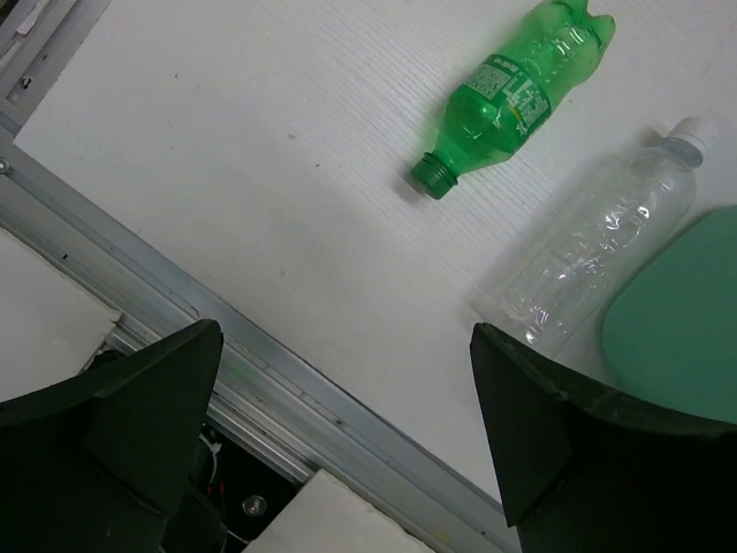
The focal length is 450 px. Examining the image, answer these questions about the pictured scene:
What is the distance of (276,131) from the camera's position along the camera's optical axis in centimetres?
34.0

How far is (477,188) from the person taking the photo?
1.174 ft

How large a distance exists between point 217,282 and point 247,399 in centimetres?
10.7

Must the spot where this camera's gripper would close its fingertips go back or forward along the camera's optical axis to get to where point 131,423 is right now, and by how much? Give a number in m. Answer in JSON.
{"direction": "back", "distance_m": 0.056}

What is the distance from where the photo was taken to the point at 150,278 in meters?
0.367

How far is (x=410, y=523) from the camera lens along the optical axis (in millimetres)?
412

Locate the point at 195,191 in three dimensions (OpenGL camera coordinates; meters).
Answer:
(-0.126, 0.068, -0.344)

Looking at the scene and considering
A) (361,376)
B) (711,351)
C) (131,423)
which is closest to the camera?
(131,423)

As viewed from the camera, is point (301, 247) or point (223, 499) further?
point (223, 499)

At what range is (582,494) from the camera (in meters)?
0.076

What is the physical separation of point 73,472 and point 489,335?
102mm

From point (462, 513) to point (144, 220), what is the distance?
0.373m

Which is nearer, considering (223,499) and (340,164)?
(340,164)

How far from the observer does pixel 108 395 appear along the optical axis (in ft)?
0.277

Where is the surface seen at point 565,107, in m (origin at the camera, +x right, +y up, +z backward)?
(0.161, 0.136, -0.351)

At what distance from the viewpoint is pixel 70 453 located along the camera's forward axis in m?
0.074

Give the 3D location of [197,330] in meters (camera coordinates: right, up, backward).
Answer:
(-0.047, -0.014, -0.132)

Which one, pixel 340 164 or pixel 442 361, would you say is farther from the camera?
pixel 442 361

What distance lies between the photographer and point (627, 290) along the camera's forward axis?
0.370 meters

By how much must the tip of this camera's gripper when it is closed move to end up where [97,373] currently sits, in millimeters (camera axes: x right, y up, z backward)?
(-52, -3, 52)

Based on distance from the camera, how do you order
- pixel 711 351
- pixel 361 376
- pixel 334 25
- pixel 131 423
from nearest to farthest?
pixel 131 423
pixel 711 351
pixel 334 25
pixel 361 376

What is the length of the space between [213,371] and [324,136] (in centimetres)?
24.2

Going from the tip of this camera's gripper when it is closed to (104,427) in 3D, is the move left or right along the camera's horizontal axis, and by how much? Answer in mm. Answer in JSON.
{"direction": "left", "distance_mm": 42}

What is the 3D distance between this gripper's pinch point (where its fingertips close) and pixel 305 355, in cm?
23.1

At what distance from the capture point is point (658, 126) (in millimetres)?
359

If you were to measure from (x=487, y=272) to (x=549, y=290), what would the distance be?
0.183 ft

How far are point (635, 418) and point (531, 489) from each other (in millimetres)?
36
